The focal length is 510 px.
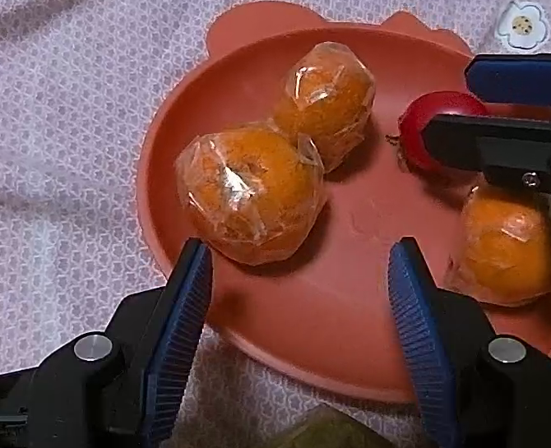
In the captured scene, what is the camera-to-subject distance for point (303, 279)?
162 millimetres

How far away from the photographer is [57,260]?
14.8cm

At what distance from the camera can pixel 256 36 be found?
7.03 inches

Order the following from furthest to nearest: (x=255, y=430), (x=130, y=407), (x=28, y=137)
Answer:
(x=28, y=137), (x=255, y=430), (x=130, y=407)

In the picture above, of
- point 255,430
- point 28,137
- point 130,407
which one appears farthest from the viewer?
point 28,137

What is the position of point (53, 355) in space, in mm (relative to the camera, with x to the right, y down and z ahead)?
(-38, 24, 79)

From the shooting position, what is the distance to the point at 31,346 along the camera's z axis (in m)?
0.136

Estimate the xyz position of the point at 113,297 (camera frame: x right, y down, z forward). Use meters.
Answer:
(-0.048, 0.023, 0.147)

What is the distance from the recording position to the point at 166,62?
0.591 ft

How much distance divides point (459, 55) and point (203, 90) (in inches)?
3.90

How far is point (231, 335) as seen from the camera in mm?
132

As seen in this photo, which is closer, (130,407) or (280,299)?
(130,407)

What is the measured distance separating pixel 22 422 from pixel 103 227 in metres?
0.091

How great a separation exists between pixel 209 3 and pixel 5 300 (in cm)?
13.8

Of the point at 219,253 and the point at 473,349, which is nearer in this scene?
the point at 473,349

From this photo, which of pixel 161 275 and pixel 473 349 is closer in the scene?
pixel 473 349

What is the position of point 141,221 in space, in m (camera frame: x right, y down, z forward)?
(-0.038, 0.000, 0.143)

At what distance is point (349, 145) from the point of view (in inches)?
6.48

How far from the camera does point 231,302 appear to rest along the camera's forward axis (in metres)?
0.149

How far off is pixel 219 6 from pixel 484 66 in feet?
0.356

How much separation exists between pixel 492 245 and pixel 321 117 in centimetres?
6.5

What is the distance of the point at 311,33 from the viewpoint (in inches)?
6.96
